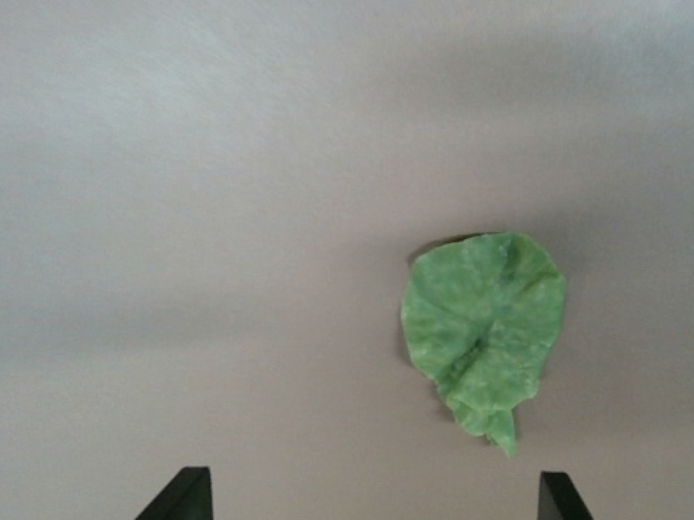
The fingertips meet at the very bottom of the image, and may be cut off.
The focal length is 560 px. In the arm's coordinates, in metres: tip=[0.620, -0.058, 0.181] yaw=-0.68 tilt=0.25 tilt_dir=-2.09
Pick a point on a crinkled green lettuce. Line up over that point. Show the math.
Crinkled green lettuce: at (482, 305)
Spot straight below the gripper: (382, 291)
Error right in the picture ≈ 0.061 m
Error up in the picture ≈ -0.009 m
Picture right, in the arm's axes = (cos(yaw), sin(yaw)) = (cos(-0.68), sin(-0.68)) = (0.778, -0.629)
Picture up, in the arm's axes = (-sin(yaw), cos(yaw)) = (0.629, 0.778)
Move = error right × picture right + error up × picture up = 0.061 × (0.778, -0.629) + (-0.009) × (0.629, 0.778) = (0.042, -0.045) m
Goal = tip + move = (0.620, -0.058) + (0.042, -0.045) = (0.662, -0.103) m
Length of the move = √(0.042² + (-0.045)²) = 0.062 m
Lined up before moving (within 0.02 m)? 0.062 ≥ 0.02, so no
